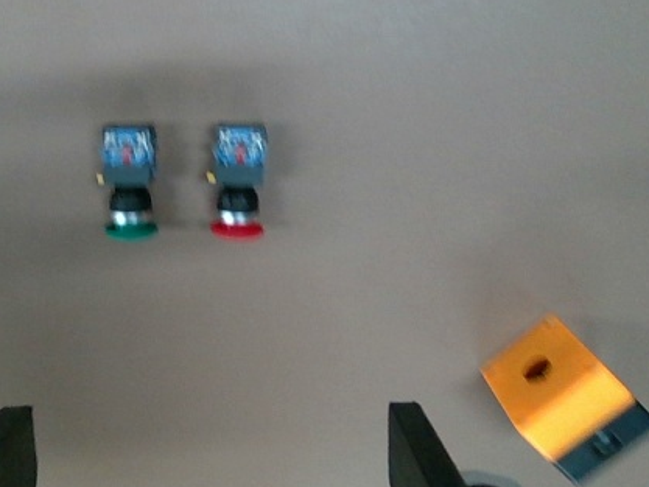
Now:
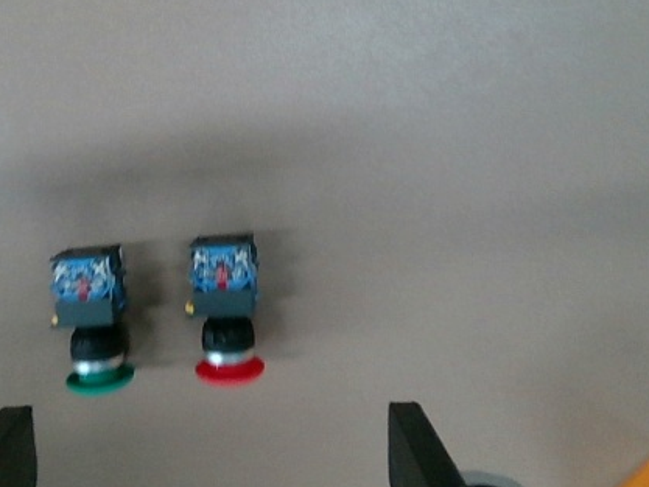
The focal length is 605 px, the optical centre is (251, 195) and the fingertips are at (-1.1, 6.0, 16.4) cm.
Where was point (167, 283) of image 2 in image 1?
[189, 157]
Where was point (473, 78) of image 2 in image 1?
[452, 16]
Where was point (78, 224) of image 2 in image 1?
[121, 106]
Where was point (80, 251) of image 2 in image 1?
[124, 126]
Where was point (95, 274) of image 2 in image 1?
[139, 145]
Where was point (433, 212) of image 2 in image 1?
[407, 120]
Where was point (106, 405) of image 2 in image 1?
[135, 250]
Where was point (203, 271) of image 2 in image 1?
[225, 147]
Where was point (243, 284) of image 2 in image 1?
[257, 161]
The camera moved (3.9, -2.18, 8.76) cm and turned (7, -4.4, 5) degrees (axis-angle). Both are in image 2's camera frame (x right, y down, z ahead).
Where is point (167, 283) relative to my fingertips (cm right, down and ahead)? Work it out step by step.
Same point in image 1: (189, 157)
Lens distortion: small
With the camera's turn undone = (189, 157) rotated by (-7, 4.4, -5) degrees = (236, 234)
Shift in x = 236 - 167 = 69 px
Pixels from centre = 236 - 251 = -15 px
Depth = (focal length · move right - pixels from centre · move ahead) / shift = (605 · 3.9 - (-15) · 8.76) / 69 = (2359.5 - (-131.4)) / 69 = 2490.9 / 69 = 36.1 cm
Right of the camera = (x - centre x) · depth / focal length = (167 - 251) · 36.1 / 605 = -5.0 cm
Down from the camera = (y - centre y) · depth / focal length = (283 - 195) · 36.1 / 605 = 5.3 cm
Offset = (right, down, depth) - fingertips = (-5.0, 5.3, 36.1) - (-1.1, 6.0, 16.4) = (-3.9, -0.7, 19.7) cm
Would closing now pinch that exact spot? no
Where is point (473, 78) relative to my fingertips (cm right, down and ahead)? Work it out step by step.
Same point in image 1: (452, 16)
Lens distortion: small, but the shift is too small to rely on once the turn is undone
Depth ≈ 31.8 cm
Right of the camera = (x - centre x) · depth / focal length = (473 - 251) · 31.8 / 605 = 11.7 cm
Down from the camera = (y - centre y) · depth / focal length = (78 - 195) · 31.8 / 605 = -6.1 cm
Offset = (right, down, depth) - fingertips = (11.7, -6.1, 31.8) - (-1.1, 6.0, 16.4) = (12.8, -12.1, 15.4) cm
Would closing now pinch that exact spot? no
